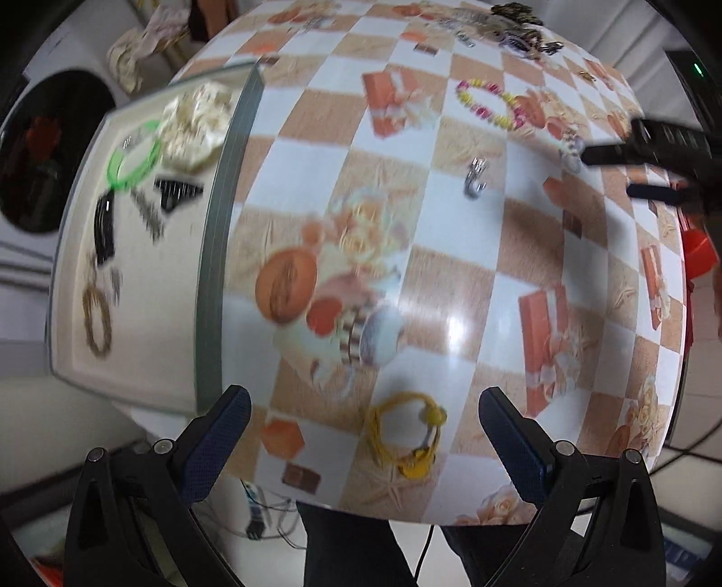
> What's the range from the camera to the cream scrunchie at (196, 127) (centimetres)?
About 15.9 centimeters from the camera.
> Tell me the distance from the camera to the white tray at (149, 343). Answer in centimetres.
I'd estimate 16.9 centimeters.
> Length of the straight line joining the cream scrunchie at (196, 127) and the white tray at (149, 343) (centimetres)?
Straight line: 17.7 centimeters.
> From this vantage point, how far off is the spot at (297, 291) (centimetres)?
About 18.0 centimeters from the camera.
